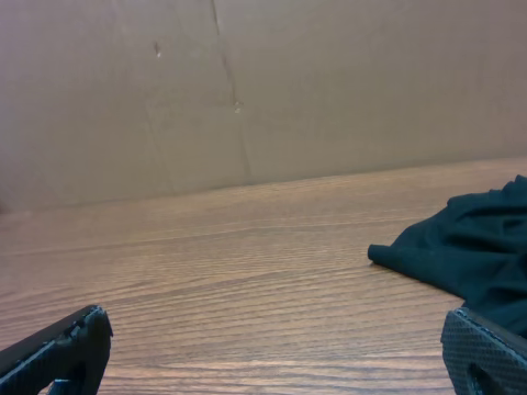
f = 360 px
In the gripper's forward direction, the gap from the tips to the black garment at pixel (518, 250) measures 0.221 m.
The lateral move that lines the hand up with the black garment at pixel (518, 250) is 0.236 m right.
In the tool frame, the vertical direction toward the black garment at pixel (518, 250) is down.
